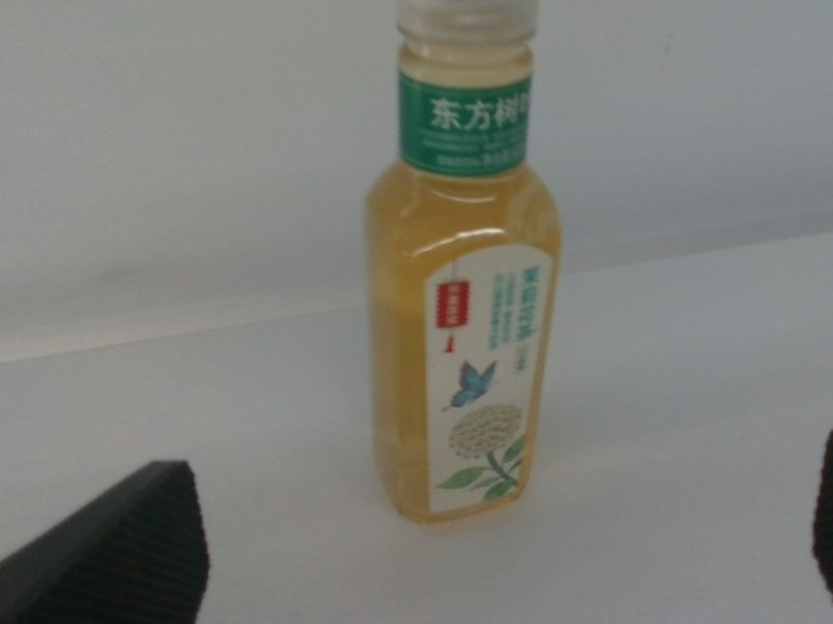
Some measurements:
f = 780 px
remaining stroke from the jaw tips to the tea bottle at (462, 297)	0.13 metres
